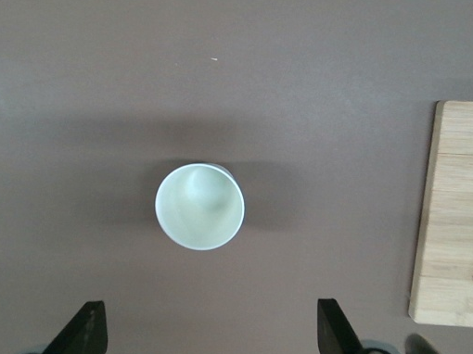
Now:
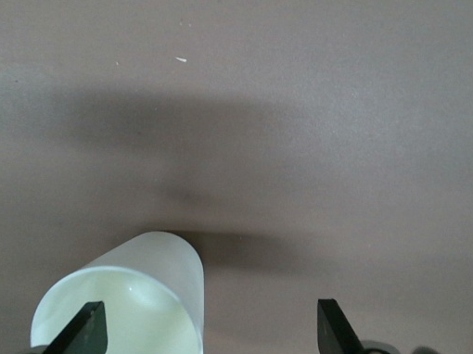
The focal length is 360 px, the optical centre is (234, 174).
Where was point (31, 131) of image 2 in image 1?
[127, 109]
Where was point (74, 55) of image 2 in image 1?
[151, 62]
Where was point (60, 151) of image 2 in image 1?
[145, 120]
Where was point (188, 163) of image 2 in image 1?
[223, 121]
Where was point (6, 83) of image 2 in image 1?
[111, 82]
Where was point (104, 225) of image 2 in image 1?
[174, 163]
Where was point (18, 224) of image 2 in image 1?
[121, 168]
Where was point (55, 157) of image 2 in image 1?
[142, 124]
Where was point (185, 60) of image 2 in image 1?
[216, 60]
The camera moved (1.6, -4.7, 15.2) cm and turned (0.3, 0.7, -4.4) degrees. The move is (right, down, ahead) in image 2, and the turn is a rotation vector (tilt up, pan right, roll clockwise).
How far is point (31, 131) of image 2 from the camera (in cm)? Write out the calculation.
In image 1: (127, 109)
Lens distortion: small
Corrected for the turn = (127, 109) rotated by (-0.3, -0.7, 4.4) degrees = (128, 103)
Disparity in x = 128 - 31 = 97 px
Pixels from centre = 128 - 234 = -106 px
Depth = (focal length * move right - pixels from centre * move ahead) / disparity = (360 * 1.6 - (-106) * 15.2) / 97 = (576 - (-1611.2)) / 97 = 2187.2 / 97 = 22.5 cm
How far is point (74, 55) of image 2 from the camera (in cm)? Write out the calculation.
In image 1: (151, 62)
Lens distortion: small
Corrected for the turn = (151, 62) rotated by (-0.3, -0.7, 4.4) degrees = (155, 58)
Disparity in x = 155 - 74 = 81 px
Pixels from centre = 155 - 234 = -79 px
Depth = (focal length * move right - pixels from centre * move ahead) / disparity = (360 * 1.6 - (-79) * 15.2) / 81 = (576 - (-1200.8)) / 81 = 1776.8 / 81 = 21.9 cm
